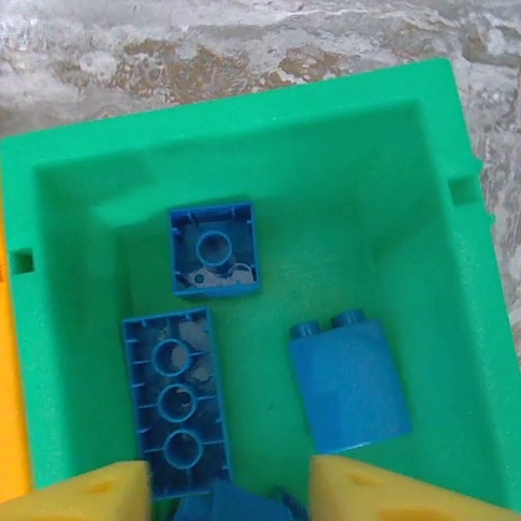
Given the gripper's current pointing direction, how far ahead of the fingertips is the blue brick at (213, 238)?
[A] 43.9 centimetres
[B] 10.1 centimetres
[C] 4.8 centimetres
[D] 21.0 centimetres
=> [B]
